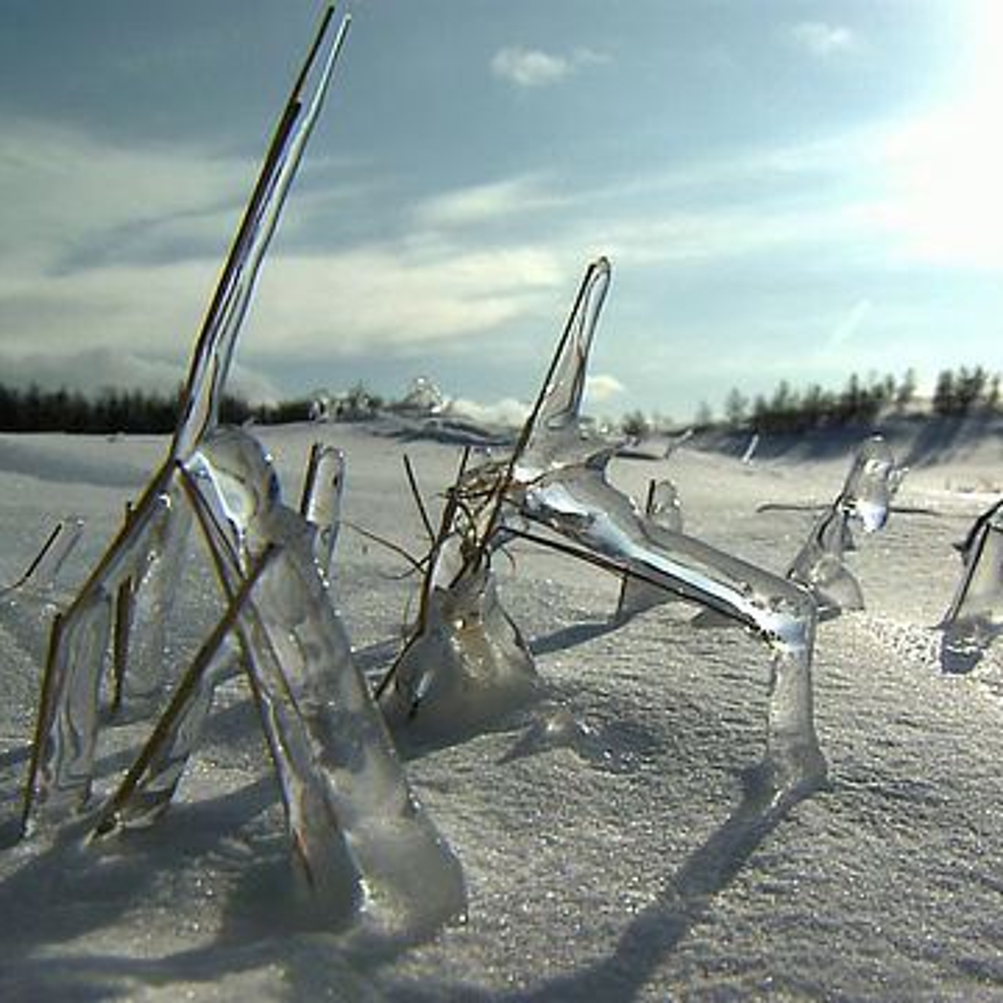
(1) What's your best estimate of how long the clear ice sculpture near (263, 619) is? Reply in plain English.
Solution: About 26.4 cm.
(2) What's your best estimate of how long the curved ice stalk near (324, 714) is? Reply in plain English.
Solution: About 15.6 cm.
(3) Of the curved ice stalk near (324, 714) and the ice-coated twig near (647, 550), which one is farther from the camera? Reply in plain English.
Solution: The ice-coated twig is the farther one.
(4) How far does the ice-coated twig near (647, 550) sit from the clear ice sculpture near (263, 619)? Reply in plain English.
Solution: They're about 16.1 cm apart.
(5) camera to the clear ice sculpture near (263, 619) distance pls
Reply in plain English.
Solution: About 45.9 cm.
